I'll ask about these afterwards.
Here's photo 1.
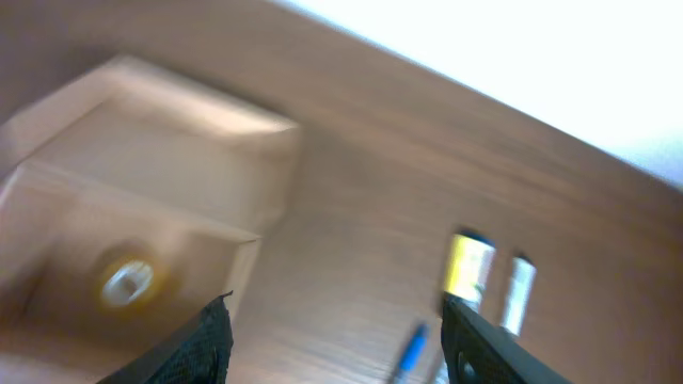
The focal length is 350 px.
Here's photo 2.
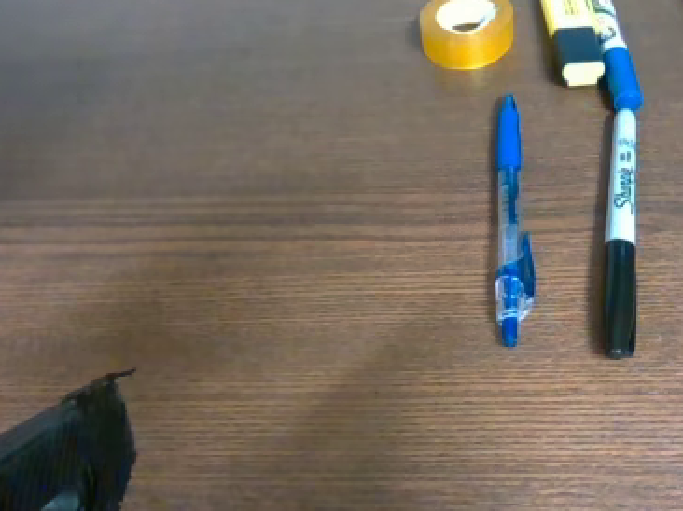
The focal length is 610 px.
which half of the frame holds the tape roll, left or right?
Right
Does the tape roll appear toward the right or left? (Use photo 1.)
Left
